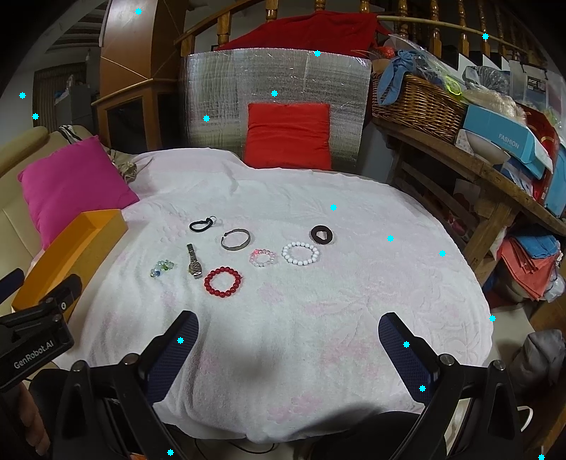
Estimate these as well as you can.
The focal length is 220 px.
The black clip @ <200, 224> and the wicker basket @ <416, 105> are 83.0 cm apart.
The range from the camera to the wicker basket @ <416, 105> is 56.0 cm.
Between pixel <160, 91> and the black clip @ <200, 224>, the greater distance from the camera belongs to pixel <160, 91>.
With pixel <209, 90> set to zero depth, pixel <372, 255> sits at -45.9 cm.
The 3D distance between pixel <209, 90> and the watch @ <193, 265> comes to 103.5 cm.
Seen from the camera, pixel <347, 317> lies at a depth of 31.2 cm.
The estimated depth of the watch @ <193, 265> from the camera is 37.3 cm.
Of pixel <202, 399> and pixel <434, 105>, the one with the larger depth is pixel <434, 105>.
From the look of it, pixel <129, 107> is 70.9 cm from the camera.
